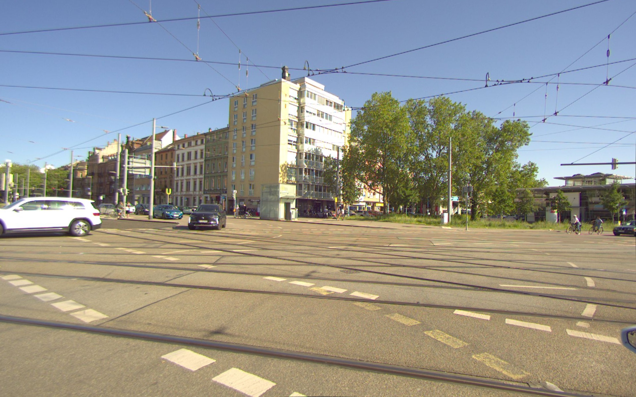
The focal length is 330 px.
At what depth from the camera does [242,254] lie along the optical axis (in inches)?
368

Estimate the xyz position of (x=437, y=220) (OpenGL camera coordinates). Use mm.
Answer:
(14272, -2259, -39638)

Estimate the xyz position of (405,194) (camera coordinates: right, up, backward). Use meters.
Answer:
(11.08, 0.87, -42.42)

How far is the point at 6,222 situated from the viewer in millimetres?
12524

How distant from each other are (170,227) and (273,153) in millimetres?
38143

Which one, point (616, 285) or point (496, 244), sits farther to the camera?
point (496, 244)

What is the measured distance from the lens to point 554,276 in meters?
7.43

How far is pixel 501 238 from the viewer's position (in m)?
17.9

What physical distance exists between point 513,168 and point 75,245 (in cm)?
5747

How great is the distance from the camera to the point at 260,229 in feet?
62.6

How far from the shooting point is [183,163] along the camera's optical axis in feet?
255

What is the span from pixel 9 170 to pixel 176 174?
52494mm

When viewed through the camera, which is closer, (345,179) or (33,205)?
(33,205)

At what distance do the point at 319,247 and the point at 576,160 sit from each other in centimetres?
2903

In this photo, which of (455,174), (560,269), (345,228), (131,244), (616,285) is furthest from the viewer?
(455,174)

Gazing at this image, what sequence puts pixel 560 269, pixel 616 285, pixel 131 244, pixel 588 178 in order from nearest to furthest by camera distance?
pixel 616 285 → pixel 560 269 → pixel 131 244 → pixel 588 178

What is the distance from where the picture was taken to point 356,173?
6090 centimetres

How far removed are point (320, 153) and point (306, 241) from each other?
164ft

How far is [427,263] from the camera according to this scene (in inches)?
347

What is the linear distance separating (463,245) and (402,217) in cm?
2825

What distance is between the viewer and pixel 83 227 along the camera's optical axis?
1450 centimetres

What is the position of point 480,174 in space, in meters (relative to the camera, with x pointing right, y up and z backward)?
(25.10, 3.99, -51.28)

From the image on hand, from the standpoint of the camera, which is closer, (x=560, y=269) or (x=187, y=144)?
(x=560, y=269)
